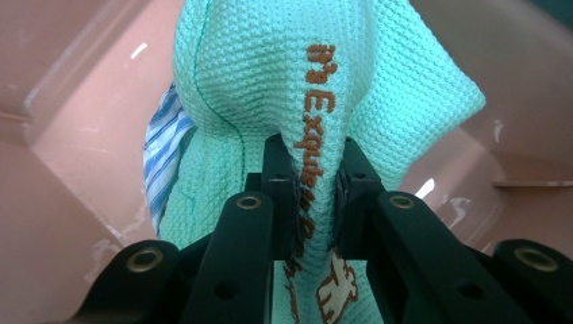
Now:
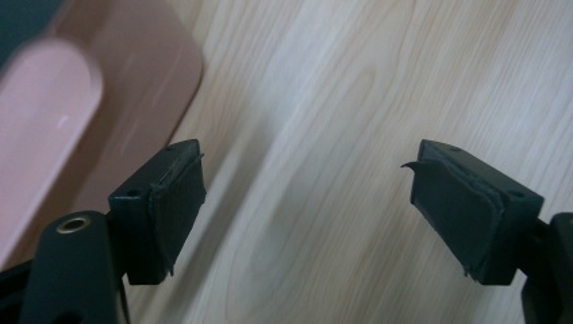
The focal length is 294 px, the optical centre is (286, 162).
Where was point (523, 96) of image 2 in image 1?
out of view
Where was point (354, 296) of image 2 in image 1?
out of view
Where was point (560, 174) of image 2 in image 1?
out of view
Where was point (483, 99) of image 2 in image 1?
out of view
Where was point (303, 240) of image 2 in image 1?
out of view
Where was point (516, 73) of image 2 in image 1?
out of view
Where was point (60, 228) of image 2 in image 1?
on the gripper
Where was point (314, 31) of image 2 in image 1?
out of view
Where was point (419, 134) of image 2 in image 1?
out of view
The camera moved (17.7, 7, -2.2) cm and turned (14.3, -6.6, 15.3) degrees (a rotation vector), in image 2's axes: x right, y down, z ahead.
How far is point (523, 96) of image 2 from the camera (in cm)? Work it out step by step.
Same point in image 1: out of view, so can't triangulate
Estimated depth ≈ 11.8 cm
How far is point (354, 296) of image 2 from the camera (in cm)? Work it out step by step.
Same point in image 1: out of view, so can't triangulate
Estimated depth ≈ 11.6 cm
